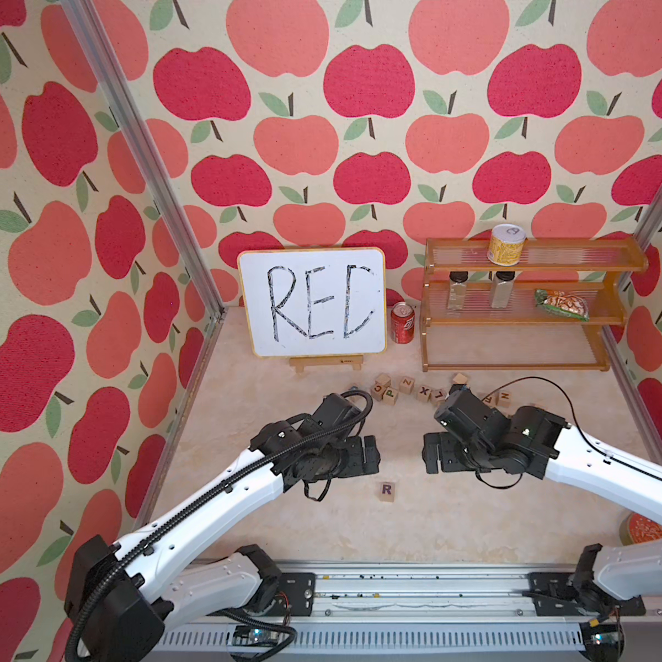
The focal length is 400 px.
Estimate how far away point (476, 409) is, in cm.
57.0
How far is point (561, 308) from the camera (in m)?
0.952
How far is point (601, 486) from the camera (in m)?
0.475
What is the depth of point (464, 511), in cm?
85.4
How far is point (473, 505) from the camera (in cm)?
86.2
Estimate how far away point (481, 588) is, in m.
0.775
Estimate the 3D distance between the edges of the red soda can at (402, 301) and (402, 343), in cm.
12.2
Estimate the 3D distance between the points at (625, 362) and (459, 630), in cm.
83.9
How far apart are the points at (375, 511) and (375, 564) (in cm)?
9.9
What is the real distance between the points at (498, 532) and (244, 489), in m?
0.570
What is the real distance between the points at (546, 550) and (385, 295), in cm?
65.2
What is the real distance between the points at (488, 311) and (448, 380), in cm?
20.7
